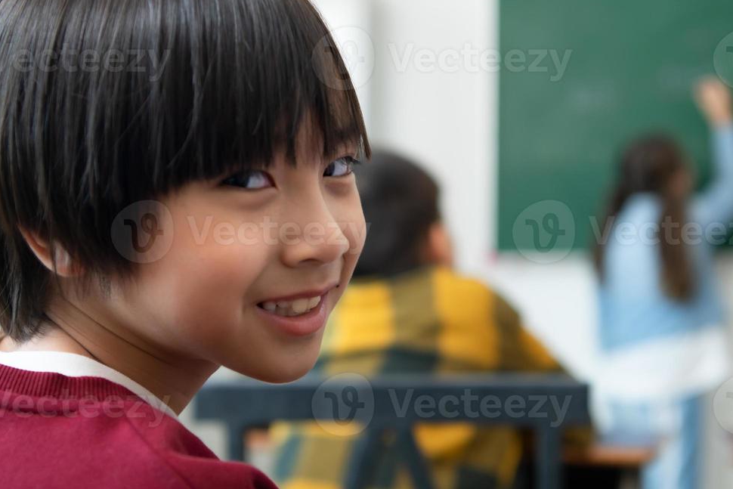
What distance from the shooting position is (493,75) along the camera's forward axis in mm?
4386

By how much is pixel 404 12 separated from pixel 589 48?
0.76 meters

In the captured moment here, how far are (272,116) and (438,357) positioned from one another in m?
1.51

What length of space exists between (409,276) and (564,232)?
2243 millimetres

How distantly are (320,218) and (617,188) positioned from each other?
3.56 meters

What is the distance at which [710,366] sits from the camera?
3.97m

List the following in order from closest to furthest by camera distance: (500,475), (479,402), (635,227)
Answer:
(479,402)
(500,475)
(635,227)

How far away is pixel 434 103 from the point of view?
4434mm

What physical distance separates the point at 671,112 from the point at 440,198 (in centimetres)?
223

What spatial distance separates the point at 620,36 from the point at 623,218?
2.51 ft

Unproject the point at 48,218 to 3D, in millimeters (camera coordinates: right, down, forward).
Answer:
(-193, -16, 673)

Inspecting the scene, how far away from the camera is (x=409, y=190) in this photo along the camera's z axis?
7.37ft

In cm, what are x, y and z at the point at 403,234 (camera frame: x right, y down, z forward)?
(7, -2, 222)

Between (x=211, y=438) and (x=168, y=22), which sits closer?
(x=168, y=22)

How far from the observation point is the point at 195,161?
0.65 metres

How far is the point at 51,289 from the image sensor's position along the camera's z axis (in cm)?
71

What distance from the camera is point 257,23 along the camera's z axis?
0.69 metres

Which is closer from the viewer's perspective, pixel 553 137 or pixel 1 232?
pixel 1 232

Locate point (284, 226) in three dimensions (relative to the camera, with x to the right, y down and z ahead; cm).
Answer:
(-5, -1, 67)

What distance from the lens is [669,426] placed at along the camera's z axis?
13.2 feet

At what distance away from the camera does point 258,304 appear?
27.2 inches

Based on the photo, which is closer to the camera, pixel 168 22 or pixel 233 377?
pixel 168 22

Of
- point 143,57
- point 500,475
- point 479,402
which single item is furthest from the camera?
point 500,475
